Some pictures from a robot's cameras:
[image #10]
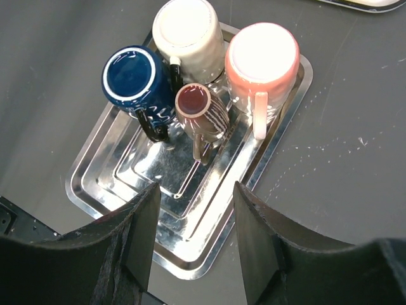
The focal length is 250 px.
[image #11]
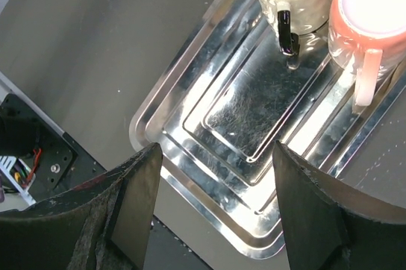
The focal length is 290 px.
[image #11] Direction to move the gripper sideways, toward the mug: right.
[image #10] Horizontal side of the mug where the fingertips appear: right
